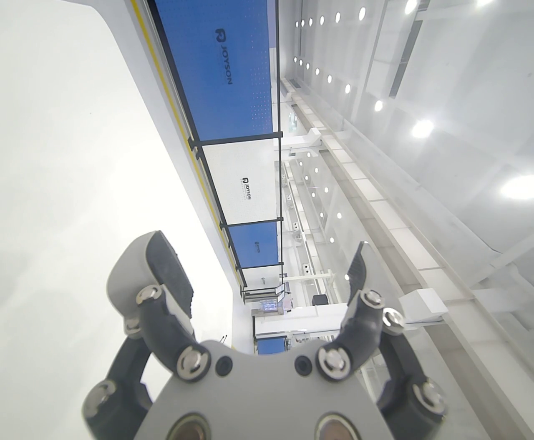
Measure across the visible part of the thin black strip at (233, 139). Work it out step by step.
Real span: about 98.6 cm
Endpoints: (194, 144), (283, 134)
Span in pixels = sqrt((283 - 194)^2 + (144 - 134)^2) = 90 px
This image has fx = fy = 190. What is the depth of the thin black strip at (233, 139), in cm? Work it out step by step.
Distance = focal length * real span / span in pixels = 190 * 98.6 / 90 = 208.2 cm
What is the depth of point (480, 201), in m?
2.15
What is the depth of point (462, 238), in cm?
244.9
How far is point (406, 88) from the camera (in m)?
2.84
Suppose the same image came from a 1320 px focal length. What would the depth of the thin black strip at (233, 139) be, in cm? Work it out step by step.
Distance = focal length * real span / span in pixels = 1320 * 98.6 / 90 = 1446.1 cm
